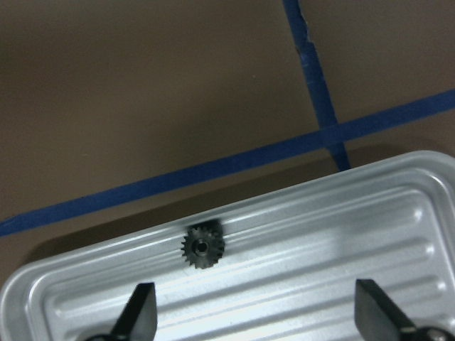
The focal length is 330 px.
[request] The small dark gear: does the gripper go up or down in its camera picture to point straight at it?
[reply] Looks like up.
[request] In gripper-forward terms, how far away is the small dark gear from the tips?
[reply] Close to 1.6 centimeters.
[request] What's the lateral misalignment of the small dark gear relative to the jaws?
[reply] 2.6 centimeters to the left.
